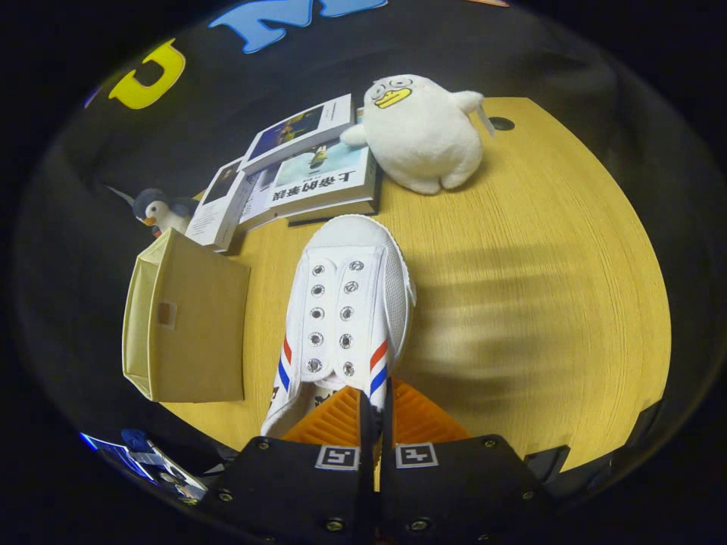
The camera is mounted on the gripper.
Question: Let me check the distance from the beige fabric box at pixel [188, 333] to the white canvas shoe at pixel [347, 318]. Use a full sentence.
Answer: Between the beige fabric box at pixel [188, 333] and the white canvas shoe at pixel [347, 318], the distance is 30 cm.

Question: Let me check the distance from the spot at [248, 141] to the spot at [364, 379]. Use a full sentence.
Answer: Between the spot at [248, 141] and the spot at [364, 379], the distance is 83 cm.

Question: Let me check the distance from the spot at [435, 440] to the spot at [475, 298]. Use a full sentence.
Answer: Between the spot at [435, 440] and the spot at [475, 298], the distance is 22 cm.

Question: Let me check the distance from the spot at [453, 405] to the spot at [178, 377]. Use a full sentence.
Answer: Between the spot at [453, 405] and the spot at [178, 377], the distance is 36 cm.

Question: What's the z-distance of the beige fabric box at pixel [188, 333] from the camera? Use a full sentence.
Answer: In camera coordinates, the beige fabric box at pixel [188, 333] has a depth of 29 cm.

Question: Distance to the spot at [248, 141] exceeds distance to the white canvas shoe at pixel [347, 318] by how much? Use a full sentence.
Answer: The depth of the spot at [248, 141] exceeds that of the white canvas shoe at pixel [347, 318] by 49 cm.

Question: what depth is the spot at [397, 394] at
Use a full sentence.
Answer: The spot at [397, 394] is at a depth of 11 cm.

Question: Quick one: depth of the spot at [435, 440]? Use a full sentence.
Answer: In this image, the depth of the spot at [435, 440] is roughly 7 cm.

